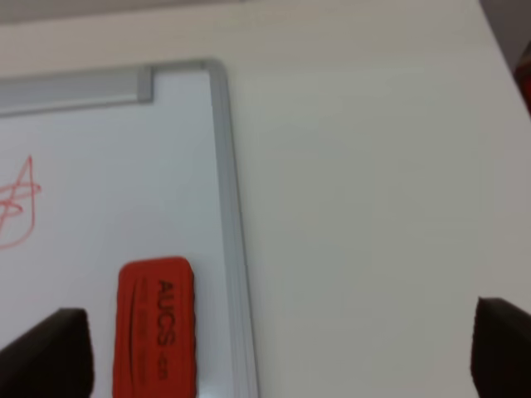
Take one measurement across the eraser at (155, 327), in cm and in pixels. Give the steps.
True size ≈ 5.5 cm
Endpoints: (115, 327), (194, 327)
Size in pixels = 194 − 115 = 79 px
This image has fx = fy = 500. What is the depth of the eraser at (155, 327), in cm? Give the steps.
Distance = focal length × true size ÷ size in pixels = 500 × 5.5 ÷ 79 = 34.8 cm
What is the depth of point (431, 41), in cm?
51.2
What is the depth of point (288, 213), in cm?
42.8
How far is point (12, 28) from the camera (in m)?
0.521
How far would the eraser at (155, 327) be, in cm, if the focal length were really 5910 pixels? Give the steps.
Distance = focal length × true size ÷ size in pixels = 5910 × 5.5 ÷ 79 = 411.5 cm
